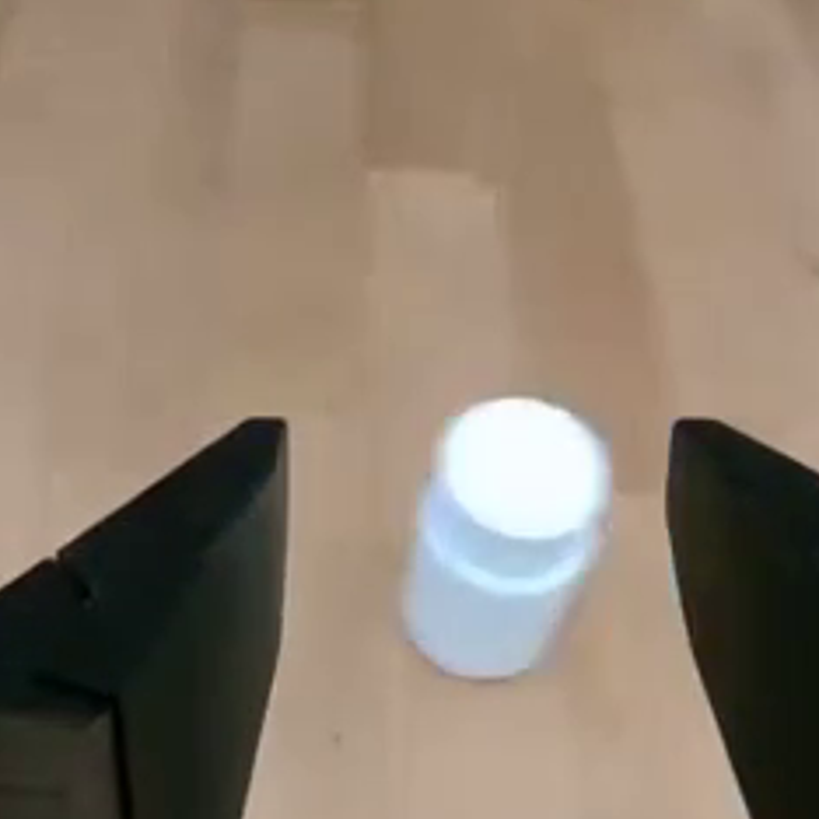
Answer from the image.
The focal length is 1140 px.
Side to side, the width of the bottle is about 0.04 m.
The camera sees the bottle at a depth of 0.24 m.
